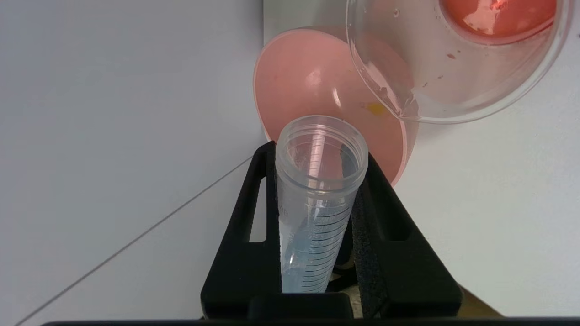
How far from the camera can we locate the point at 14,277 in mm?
262

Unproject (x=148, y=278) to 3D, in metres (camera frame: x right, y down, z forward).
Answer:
(-0.205, 0.167, 0.423)

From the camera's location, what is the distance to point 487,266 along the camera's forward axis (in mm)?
298

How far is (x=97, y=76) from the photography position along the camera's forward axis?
222mm

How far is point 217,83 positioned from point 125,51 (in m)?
0.105

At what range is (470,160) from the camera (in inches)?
9.79

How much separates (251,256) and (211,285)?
0.038 feet

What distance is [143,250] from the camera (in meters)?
0.381

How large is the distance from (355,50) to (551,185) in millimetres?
190

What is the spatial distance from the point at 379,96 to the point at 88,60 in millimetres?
205

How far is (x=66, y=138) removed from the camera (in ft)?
0.751

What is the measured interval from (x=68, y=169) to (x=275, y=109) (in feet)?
0.618

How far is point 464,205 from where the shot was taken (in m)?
0.277

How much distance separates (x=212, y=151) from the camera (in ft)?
1.237

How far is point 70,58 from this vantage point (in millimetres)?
201

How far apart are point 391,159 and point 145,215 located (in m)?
0.284

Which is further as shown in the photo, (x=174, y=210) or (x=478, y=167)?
(x=174, y=210)

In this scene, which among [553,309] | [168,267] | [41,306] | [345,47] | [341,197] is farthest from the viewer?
[168,267]

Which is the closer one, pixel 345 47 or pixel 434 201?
pixel 345 47

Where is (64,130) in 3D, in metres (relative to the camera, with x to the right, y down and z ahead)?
(-0.175, -0.025, 0.224)

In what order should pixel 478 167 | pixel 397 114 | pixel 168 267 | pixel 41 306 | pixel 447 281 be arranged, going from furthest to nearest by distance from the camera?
1. pixel 168 267
2. pixel 41 306
3. pixel 478 167
4. pixel 397 114
5. pixel 447 281

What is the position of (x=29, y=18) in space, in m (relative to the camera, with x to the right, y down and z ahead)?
(-0.157, -0.087, 0.174)

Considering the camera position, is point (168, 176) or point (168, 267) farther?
point (168, 267)
